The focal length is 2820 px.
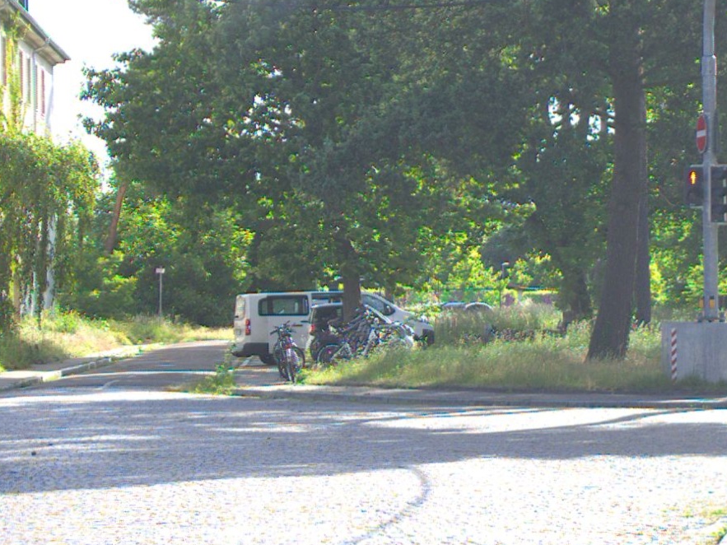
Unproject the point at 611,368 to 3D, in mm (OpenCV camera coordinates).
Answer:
(3986, 1533, 45412)

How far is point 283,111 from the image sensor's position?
6124cm

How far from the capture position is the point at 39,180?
73.9 metres

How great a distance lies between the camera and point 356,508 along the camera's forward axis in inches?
793

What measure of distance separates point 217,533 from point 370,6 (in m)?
43.0

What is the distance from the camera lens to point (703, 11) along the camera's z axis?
4659cm

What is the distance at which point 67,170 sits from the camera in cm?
7346

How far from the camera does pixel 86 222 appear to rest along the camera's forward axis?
73.1 metres

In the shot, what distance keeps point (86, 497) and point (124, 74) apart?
4195cm

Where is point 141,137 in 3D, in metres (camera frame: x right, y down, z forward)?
(-5.01, -3.03, 63.51)

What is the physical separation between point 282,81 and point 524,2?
1378 centimetres

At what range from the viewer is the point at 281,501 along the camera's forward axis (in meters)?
20.6

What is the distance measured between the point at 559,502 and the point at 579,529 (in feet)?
7.35

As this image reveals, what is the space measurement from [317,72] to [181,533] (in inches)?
1762

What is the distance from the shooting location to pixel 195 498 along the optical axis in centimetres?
2135

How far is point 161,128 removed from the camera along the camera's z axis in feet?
208

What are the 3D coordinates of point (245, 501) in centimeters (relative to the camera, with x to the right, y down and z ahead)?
(-86, 166, 2057)

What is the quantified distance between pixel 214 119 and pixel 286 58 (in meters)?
2.44
